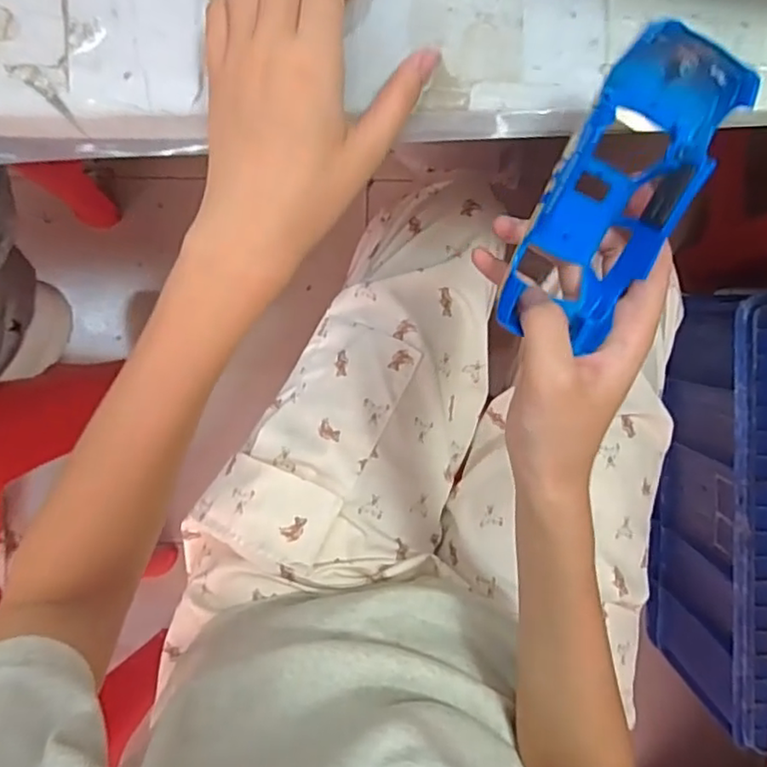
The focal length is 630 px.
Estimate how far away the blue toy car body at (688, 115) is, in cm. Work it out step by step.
Edges: (699, 34), (519, 335)
True span ≈ 15.2 cm
Apparent span = √((699 - 519)² + (335 - 34)²) = 351 px
Distance = focal length · true span / apparent span = 630 · 15.2 / 351 = 27.3 cm
